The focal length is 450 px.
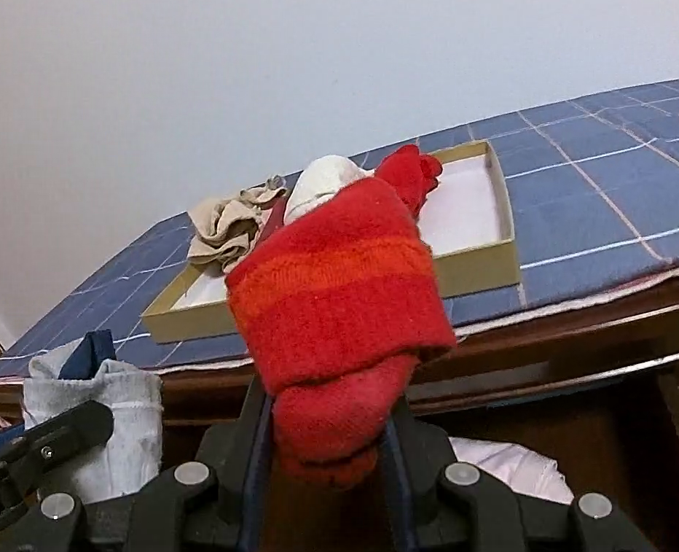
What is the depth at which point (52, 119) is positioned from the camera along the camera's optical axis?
84.2 centimetres

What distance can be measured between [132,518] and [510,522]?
0.206 feet

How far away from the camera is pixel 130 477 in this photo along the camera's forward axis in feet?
0.554

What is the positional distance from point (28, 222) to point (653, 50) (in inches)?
58.38

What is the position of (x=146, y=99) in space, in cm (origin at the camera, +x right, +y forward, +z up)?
(-38.0, 78.4, 34.9)

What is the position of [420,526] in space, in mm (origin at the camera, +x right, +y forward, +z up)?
(14, 69, -44)

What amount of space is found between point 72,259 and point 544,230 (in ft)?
3.745

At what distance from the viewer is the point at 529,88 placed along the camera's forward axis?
643 mm

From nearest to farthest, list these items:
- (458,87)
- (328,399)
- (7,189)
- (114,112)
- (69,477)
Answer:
(328,399), (69,477), (458,87), (114,112), (7,189)

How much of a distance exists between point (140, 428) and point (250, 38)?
701mm

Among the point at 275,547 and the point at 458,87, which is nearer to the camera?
the point at 275,547

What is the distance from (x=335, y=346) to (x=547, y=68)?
71.3 centimetres

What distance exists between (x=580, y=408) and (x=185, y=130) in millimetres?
794

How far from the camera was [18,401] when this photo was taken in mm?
426

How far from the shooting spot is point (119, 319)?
0.459 meters

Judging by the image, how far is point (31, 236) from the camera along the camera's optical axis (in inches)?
41.24

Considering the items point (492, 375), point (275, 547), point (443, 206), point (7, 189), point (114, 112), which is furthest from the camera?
point (7, 189)

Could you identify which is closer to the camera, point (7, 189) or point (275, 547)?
point (275, 547)

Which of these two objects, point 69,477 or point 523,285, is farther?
point 523,285

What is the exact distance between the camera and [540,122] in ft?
1.844

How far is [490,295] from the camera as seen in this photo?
0.862 ft

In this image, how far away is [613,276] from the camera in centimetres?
22.7

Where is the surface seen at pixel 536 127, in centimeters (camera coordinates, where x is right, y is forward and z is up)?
(26.8, 54.6, 19.9)
